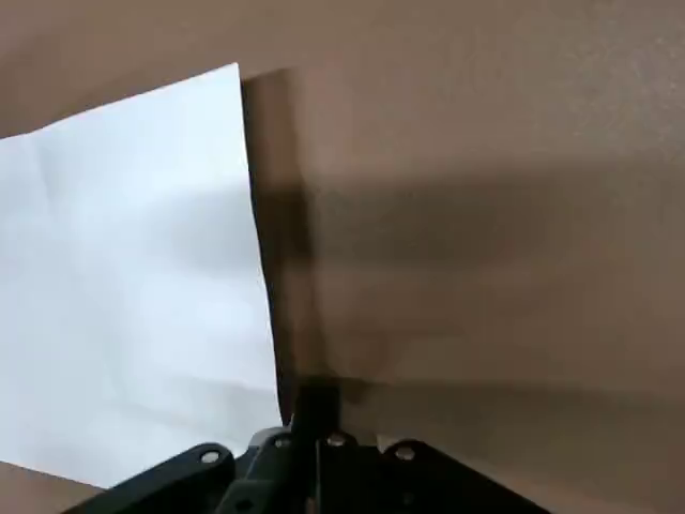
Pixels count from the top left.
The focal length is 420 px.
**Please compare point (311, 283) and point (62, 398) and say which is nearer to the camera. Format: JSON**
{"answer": "point (311, 283)"}

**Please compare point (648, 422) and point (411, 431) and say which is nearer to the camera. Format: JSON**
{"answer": "point (648, 422)"}

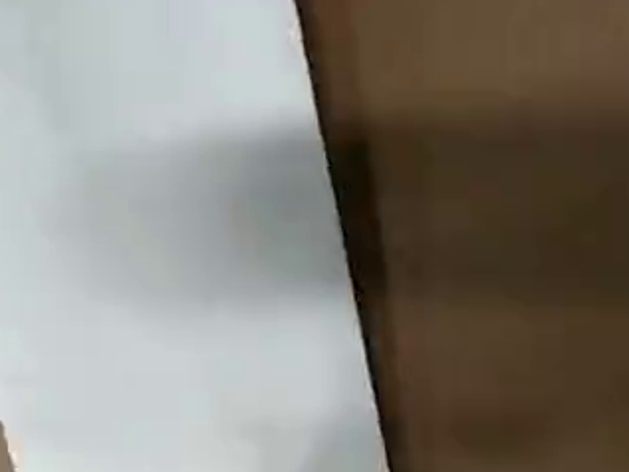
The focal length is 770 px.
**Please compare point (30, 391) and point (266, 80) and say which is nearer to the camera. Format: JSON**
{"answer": "point (266, 80)"}

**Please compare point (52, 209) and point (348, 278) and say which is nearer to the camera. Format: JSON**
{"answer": "point (348, 278)"}

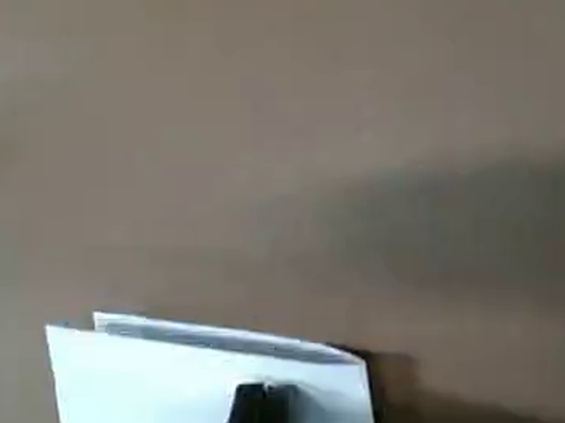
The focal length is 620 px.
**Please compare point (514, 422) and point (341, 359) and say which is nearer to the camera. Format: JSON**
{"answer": "point (514, 422)"}

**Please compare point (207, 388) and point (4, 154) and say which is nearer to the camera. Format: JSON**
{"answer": "point (207, 388)"}

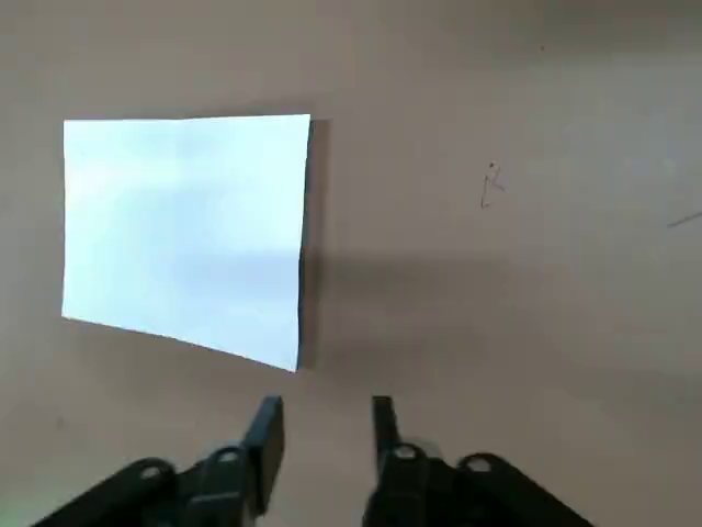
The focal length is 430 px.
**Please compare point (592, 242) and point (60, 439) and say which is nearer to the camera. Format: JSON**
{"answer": "point (592, 242)"}

